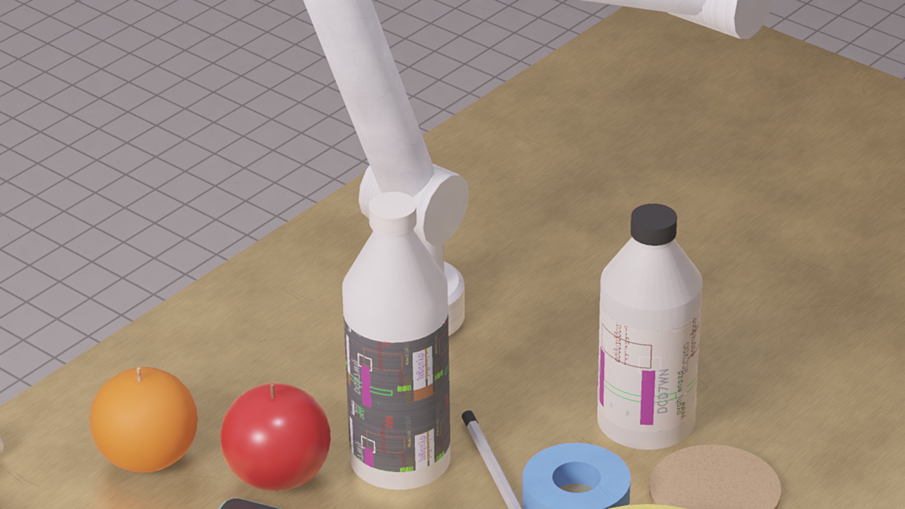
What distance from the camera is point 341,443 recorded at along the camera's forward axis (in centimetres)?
179.5

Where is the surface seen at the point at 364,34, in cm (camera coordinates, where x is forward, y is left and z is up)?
(169.4, 5.6, 14.1)

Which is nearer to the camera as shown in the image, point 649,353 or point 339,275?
point 649,353

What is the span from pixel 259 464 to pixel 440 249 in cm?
23.4

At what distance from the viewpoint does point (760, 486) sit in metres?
1.747

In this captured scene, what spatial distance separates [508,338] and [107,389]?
30.5 centimetres

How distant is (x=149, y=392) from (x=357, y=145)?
1575 mm

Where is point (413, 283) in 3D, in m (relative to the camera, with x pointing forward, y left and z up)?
(1.672, 0.025, -0.019)

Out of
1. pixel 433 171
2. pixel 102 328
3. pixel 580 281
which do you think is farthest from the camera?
pixel 102 328

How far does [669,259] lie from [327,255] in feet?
1.143

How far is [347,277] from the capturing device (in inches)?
66.78

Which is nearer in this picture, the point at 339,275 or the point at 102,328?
the point at 339,275

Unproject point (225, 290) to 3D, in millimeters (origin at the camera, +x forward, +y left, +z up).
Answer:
(1942, 167, -26)

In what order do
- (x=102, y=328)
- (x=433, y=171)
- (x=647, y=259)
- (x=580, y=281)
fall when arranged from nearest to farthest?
(x=647, y=259) → (x=433, y=171) → (x=580, y=281) → (x=102, y=328)

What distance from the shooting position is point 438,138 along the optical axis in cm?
210.7

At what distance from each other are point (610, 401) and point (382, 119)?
243mm

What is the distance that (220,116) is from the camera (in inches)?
132.04

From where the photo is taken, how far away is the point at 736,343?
1881 mm

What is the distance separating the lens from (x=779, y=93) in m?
2.156

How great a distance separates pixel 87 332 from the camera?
2.984 meters

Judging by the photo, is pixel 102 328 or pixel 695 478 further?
pixel 102 328

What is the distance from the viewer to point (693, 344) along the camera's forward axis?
1.753 meters

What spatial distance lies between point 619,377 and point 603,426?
5.3 centimetres
